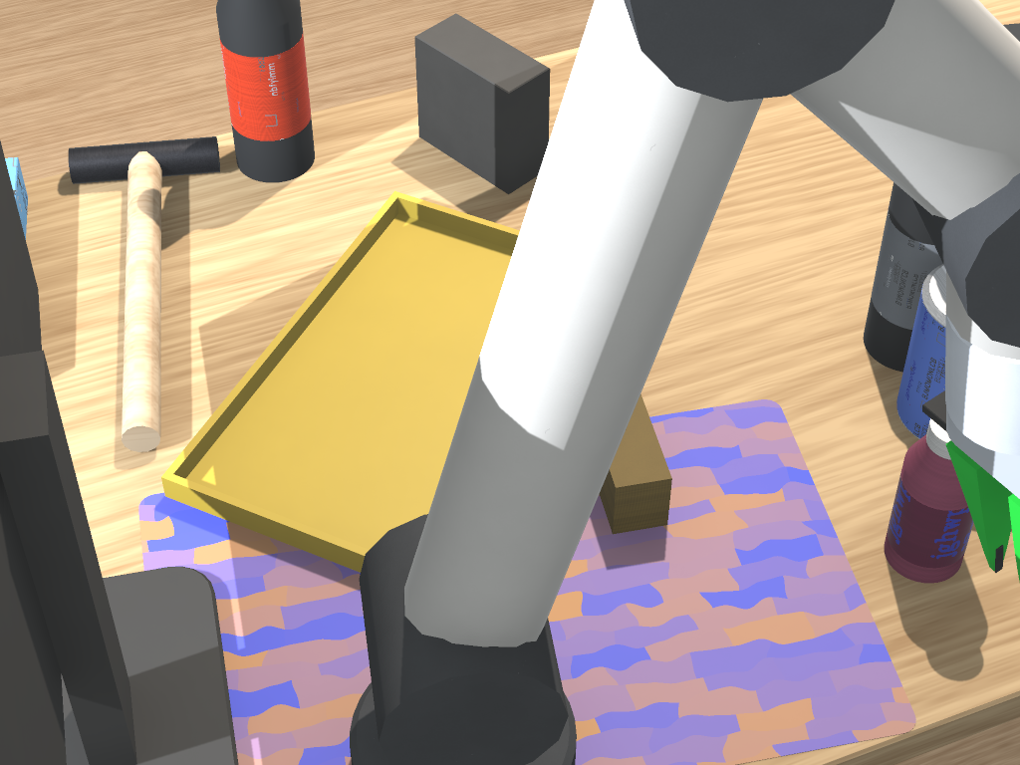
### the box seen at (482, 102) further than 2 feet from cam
yes

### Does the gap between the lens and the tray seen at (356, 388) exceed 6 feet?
no

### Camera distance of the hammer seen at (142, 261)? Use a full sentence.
In camera coordinates, the hammer seen at (142, 261) has a depth of 4.2 feet.

